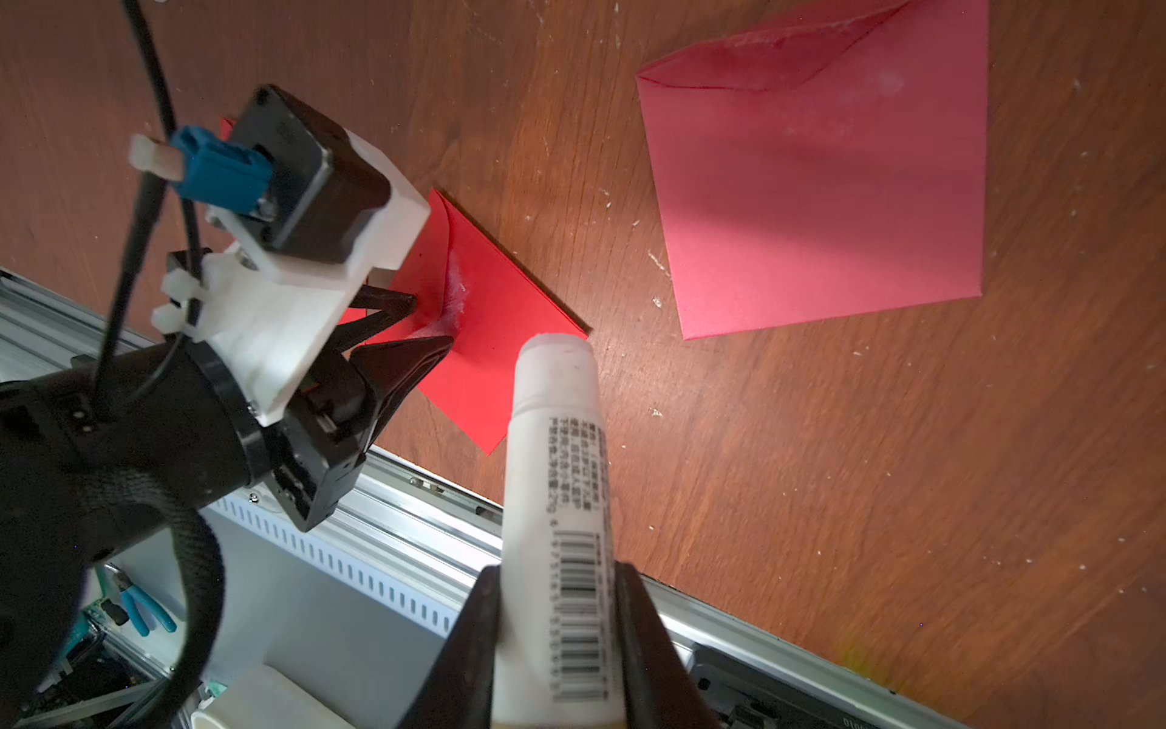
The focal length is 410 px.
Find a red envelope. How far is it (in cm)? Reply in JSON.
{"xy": [815, 123], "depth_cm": 15.0}
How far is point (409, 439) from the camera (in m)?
0.280
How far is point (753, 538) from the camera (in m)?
0.216
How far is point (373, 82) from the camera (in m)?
0.203
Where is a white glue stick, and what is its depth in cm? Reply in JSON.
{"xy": [556, 654], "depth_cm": 7.0}
